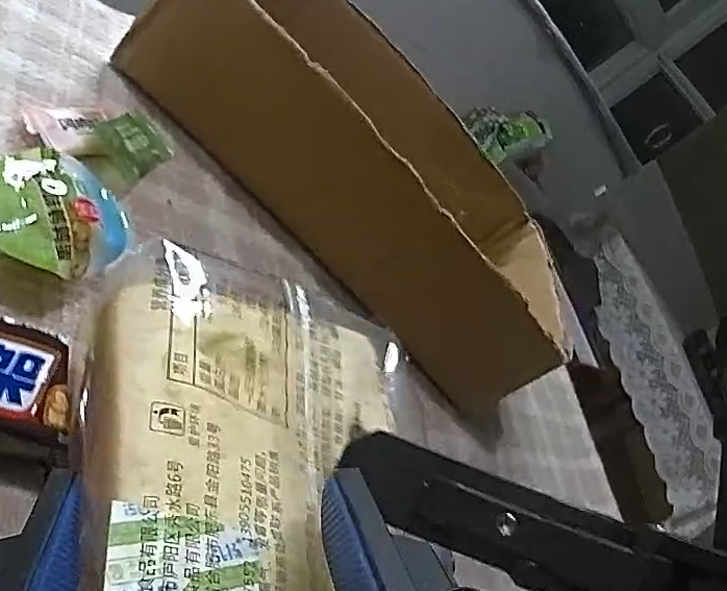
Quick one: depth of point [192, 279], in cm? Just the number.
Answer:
14.4
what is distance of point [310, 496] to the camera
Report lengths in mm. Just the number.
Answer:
131
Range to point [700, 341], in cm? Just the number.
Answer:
145.1
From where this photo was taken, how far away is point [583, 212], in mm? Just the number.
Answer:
1368
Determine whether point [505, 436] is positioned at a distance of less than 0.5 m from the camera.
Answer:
yes
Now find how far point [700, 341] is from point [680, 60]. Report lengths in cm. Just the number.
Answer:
118.1
